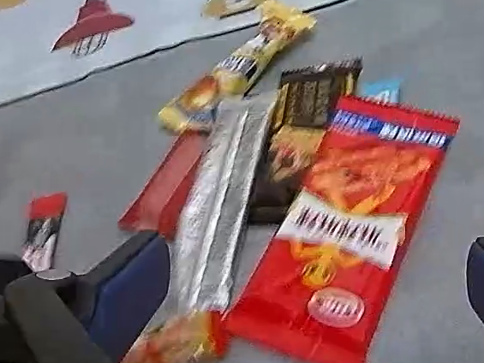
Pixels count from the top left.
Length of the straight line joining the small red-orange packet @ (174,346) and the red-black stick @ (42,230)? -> About 13.9 centimetres.
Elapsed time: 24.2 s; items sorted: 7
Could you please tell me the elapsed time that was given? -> 24.2 s
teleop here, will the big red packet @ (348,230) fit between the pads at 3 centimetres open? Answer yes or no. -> No.
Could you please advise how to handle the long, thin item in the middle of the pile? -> Grip it gently across its narrow sides.
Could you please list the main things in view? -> There are several wrapped packets in red, silver, yellow and dark brown on a grey surface, with parts of a gripper at the edges.
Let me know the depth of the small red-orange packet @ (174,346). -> About 25.7 centimetres.
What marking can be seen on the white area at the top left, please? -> It has a printed red shape that looks like a hanging lamp.
